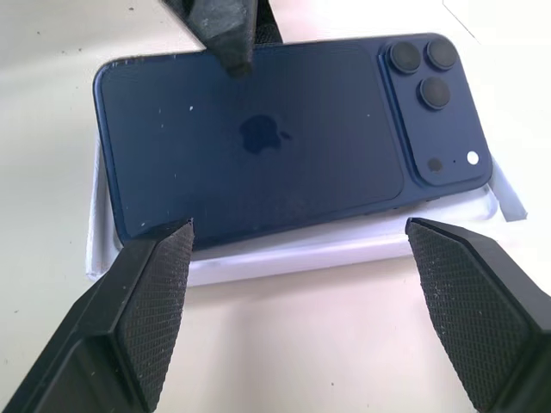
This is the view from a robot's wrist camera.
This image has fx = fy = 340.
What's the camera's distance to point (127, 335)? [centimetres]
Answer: ~5.8 centimetres
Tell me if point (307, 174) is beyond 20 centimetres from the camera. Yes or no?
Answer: No
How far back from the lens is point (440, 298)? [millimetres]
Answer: ~81 millimetres
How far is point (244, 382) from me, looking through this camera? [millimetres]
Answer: ~126 millimetres
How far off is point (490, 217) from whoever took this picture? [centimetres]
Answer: ~16.2 centimetres
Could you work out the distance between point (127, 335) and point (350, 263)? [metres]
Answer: ~0.104 metres
